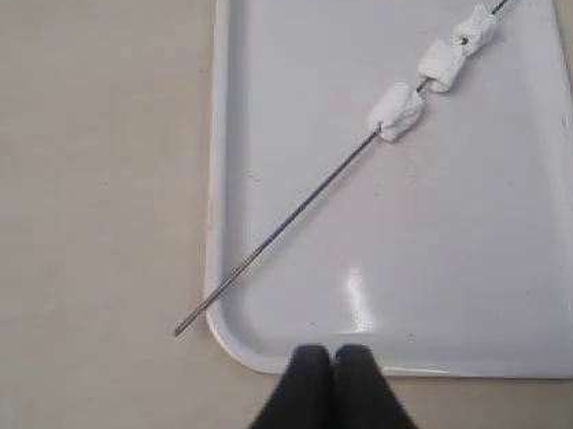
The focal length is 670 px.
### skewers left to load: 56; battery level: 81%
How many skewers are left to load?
56 skewers

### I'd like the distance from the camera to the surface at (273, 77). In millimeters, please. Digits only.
346

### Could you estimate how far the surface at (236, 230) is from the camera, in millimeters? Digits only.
306

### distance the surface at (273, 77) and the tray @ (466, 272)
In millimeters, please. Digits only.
138

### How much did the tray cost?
I can't tell the tray's price from a photo.

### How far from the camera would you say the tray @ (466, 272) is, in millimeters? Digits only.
325

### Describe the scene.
A white tray with rounded corners sits on a beige surface. A thin metal rod with three soft-looking white pieces threaded on it lies diagonally across the tray. The dark tips of a gripper are visible at the bottom of the view.

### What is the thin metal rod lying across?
The edge of the white tray

